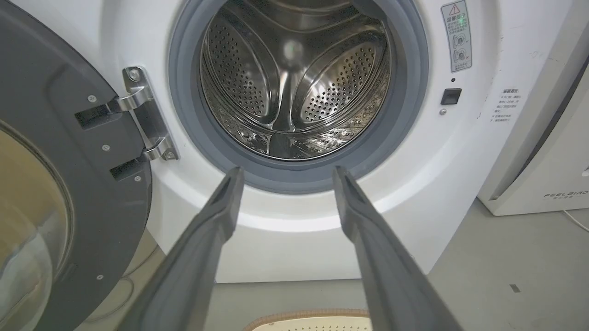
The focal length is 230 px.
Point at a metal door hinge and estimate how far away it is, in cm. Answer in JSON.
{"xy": [140, 102], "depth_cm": 28.3}
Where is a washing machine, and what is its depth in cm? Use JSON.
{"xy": [164, 92], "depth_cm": 30.0}
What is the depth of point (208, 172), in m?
0.380
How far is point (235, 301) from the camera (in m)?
0.554
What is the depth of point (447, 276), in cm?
56.7
